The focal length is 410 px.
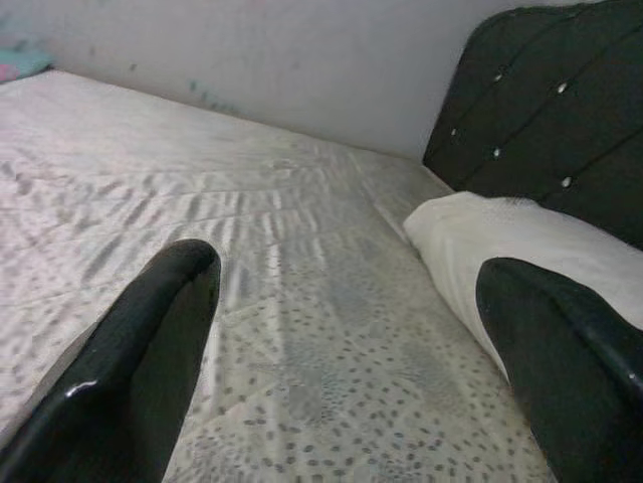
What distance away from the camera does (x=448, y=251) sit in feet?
2.051

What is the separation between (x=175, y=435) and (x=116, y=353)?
27 mm

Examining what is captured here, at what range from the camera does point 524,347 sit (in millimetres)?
83

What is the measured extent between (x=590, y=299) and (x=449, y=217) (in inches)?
25.06

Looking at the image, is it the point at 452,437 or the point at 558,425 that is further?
the point at 452,437

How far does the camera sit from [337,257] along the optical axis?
646mm

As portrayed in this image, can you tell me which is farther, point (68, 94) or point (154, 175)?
point (68, 94)

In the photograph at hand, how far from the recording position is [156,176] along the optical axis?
71.9 centimetres

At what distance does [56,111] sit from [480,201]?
901mm

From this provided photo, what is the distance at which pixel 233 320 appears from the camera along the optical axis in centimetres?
43.4

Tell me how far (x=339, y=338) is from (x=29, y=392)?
0.928ft

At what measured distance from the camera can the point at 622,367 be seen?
0.060 metres

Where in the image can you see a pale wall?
(301,70)

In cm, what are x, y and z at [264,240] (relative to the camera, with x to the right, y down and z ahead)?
(-9.7, 0.1, 62.2)

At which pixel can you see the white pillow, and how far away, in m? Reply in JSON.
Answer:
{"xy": [522, 242], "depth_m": 0.536}

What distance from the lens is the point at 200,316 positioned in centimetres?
8.7

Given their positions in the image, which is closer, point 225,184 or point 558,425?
point 558,425

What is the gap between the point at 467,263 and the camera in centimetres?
57.2

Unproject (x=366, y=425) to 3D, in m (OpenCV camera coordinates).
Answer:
(0.033, 0.163, 0.361)
